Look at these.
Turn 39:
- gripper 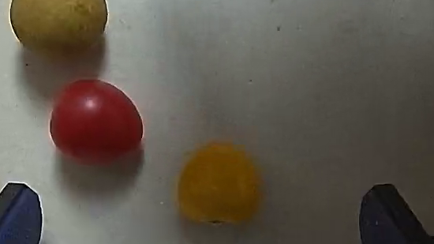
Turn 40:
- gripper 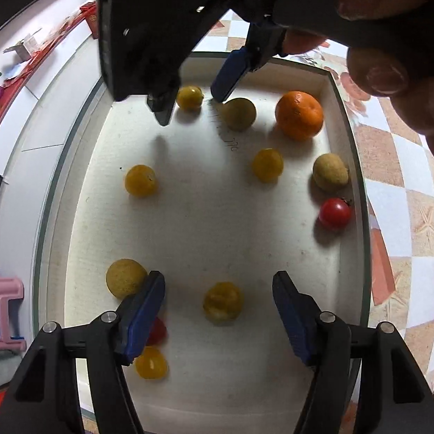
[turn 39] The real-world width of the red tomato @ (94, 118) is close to 0.024 m.
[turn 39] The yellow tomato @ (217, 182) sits 0.119 m from the camera.
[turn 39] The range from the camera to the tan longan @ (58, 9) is 0.121 m.
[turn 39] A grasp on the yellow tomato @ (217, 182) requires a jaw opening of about 0.022 m.
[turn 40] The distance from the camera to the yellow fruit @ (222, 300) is 0.119 m.
